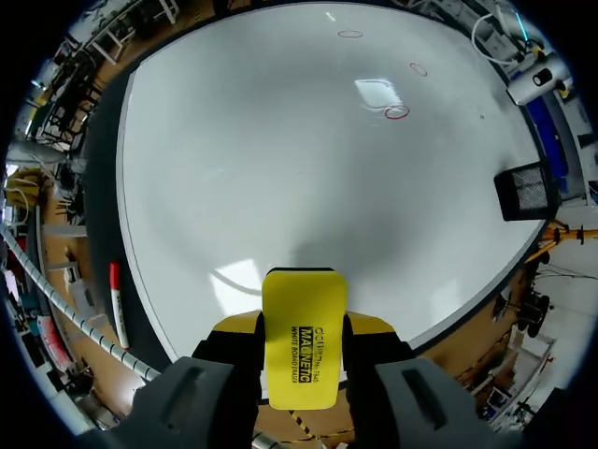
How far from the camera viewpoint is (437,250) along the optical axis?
0.178 meters

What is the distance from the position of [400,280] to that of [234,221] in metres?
0.170

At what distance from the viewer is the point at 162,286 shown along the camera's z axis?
17.0 centimetres

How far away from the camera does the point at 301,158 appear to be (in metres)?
0.176

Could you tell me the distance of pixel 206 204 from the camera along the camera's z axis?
0.173 metres

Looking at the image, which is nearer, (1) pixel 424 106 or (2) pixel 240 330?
(2) pixel 240 330

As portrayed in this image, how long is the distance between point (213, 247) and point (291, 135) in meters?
0.131

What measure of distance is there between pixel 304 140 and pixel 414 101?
0.158 metres

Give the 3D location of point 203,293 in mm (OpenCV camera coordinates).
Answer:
(-101, 64, 171)

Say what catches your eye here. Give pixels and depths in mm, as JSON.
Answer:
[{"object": "yellow eraser", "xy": [301, 338], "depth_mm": 94}]

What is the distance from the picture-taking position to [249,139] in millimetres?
175

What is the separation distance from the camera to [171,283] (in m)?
0.170

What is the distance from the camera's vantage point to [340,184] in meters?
0.176

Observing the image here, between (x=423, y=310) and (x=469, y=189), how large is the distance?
0.160 m

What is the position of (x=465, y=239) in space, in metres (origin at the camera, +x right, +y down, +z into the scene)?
(0.196, 0.013, 0.179)

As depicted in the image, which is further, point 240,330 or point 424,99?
point 424,99

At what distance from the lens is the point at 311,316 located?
9.6cm
